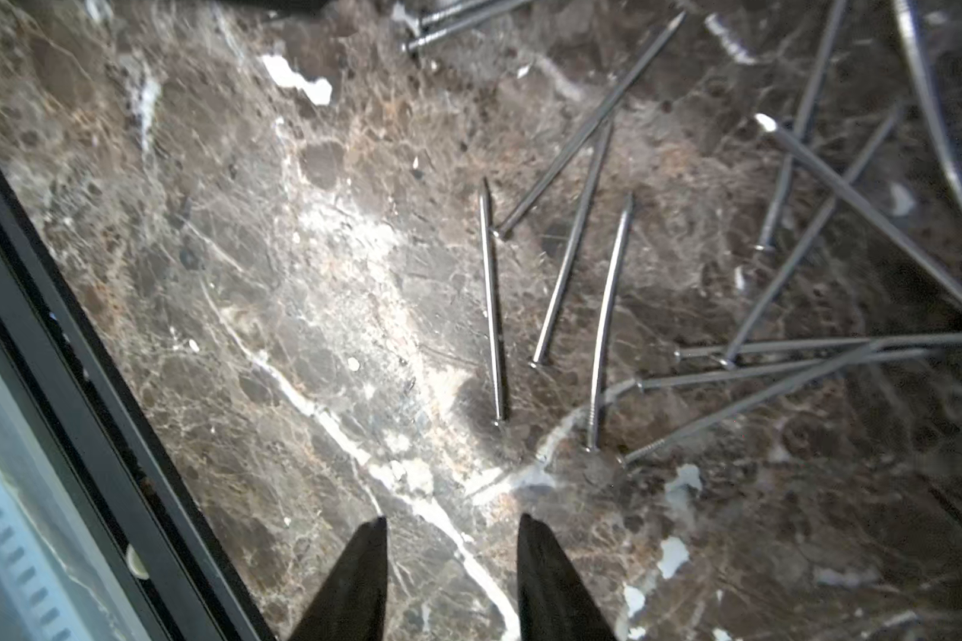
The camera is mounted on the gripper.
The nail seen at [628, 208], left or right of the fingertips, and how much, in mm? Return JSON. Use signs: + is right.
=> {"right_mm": 52}
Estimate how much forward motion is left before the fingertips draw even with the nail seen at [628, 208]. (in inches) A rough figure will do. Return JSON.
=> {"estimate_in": 2}
